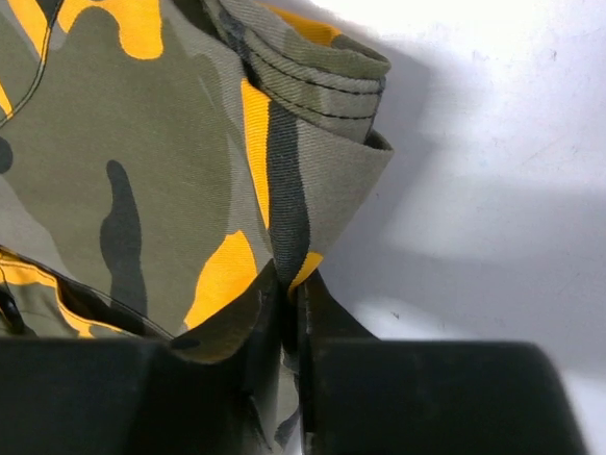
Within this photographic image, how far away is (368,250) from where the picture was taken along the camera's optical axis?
5.71 inches

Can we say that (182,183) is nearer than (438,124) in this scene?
No

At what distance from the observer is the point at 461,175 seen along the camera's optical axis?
0.397 ft

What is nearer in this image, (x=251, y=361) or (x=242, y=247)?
(x=251, y=361)

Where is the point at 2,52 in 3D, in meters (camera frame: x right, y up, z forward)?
(-0.134, 0.078, 0.180)

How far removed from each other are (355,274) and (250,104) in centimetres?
7.2

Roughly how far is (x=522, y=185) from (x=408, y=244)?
0.04 metres

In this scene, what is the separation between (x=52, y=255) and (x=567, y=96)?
0.851 feet

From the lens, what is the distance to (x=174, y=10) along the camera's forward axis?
12.9cm

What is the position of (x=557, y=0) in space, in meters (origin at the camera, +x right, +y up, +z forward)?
(0.061, 0.055, 0.095)

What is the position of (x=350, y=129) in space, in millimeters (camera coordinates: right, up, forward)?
(13, 27, 110)

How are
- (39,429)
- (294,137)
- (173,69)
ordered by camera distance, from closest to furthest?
1. (39,429)
2. (294,137)
3. (173,69)

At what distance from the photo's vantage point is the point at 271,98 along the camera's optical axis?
4.41 inches

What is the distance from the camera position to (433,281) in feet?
0.45

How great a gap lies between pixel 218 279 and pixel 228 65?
91mm

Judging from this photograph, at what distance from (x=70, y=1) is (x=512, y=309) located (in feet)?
0.63

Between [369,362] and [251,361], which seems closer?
[369,362]

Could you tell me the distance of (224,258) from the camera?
170mm

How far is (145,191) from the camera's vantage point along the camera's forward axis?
176 mm

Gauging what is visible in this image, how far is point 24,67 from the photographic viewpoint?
0.586ft

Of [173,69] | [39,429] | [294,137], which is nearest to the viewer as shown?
[39,429]

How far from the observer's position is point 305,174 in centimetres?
11.2
